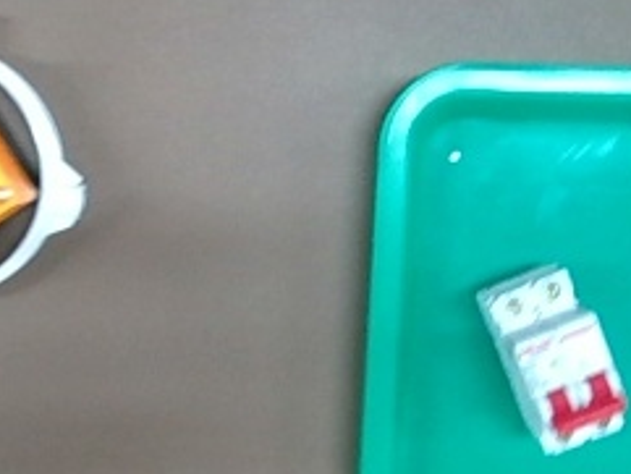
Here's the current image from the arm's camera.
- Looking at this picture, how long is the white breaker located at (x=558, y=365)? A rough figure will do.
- About 8 centimetres
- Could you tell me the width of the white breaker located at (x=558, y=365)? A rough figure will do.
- About 4 centimetres
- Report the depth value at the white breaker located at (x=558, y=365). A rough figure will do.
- About 42 centimetres
